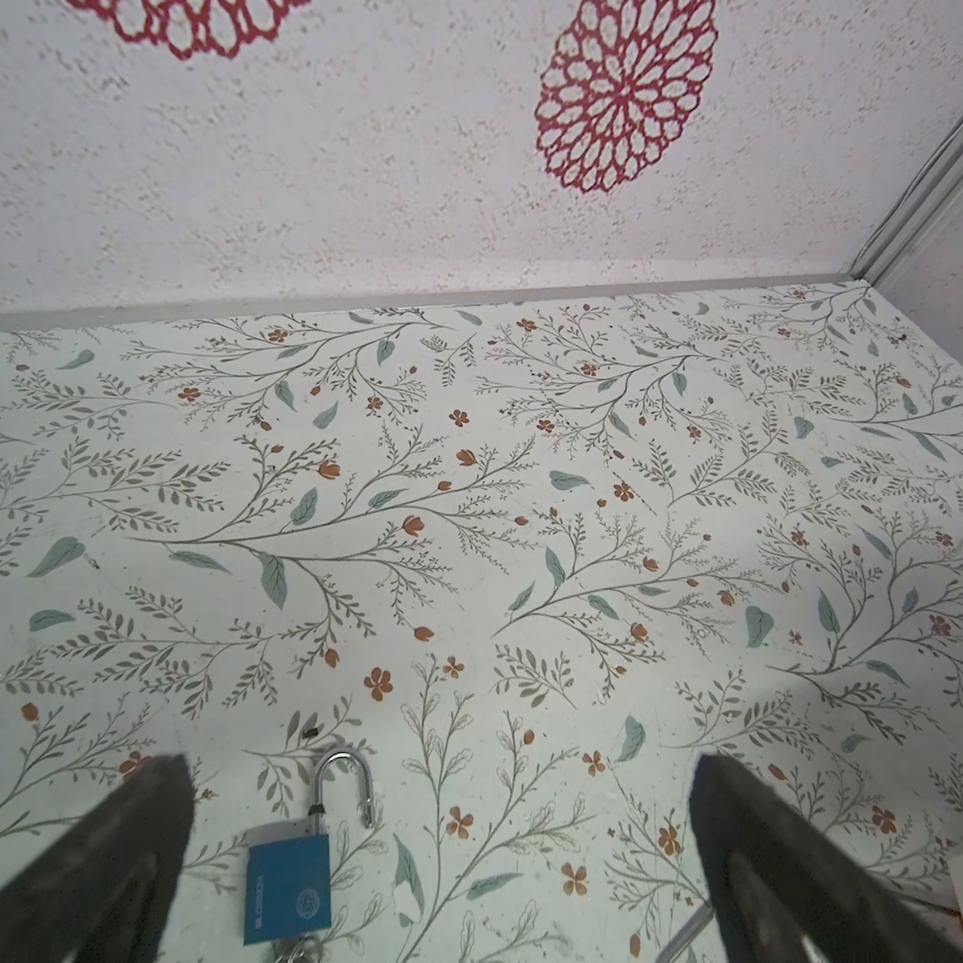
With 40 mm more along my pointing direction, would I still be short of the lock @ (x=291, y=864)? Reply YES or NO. YES
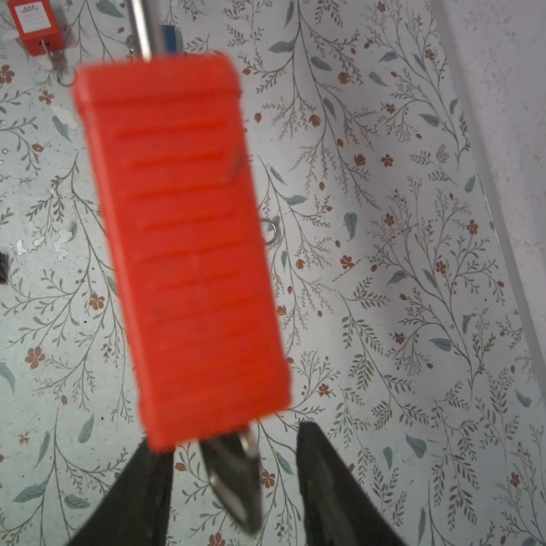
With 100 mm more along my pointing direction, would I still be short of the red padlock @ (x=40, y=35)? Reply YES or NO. YES
